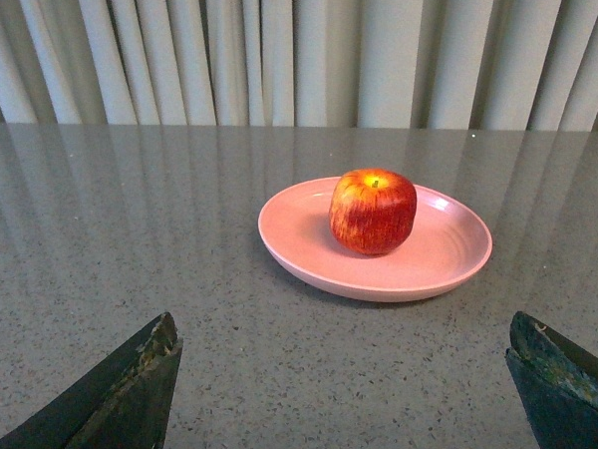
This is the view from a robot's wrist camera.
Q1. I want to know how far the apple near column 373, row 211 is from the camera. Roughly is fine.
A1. 299 mm

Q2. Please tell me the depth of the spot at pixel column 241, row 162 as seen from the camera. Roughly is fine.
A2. 556 mm

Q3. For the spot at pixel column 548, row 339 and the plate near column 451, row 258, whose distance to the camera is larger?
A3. the plate near column 451, row 258

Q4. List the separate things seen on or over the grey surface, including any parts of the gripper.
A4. Apple, plate, two gripper fingers

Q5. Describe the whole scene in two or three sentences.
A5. A red apple sits on a round pink plate on a dark grey, speckled surface. Pale pleated folds hang behind it like a curtain. Two dark gripper fingers reach in from the bottom corners.

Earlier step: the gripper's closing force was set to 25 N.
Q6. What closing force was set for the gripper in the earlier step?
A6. 25 N

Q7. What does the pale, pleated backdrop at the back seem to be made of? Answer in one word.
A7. Fabric

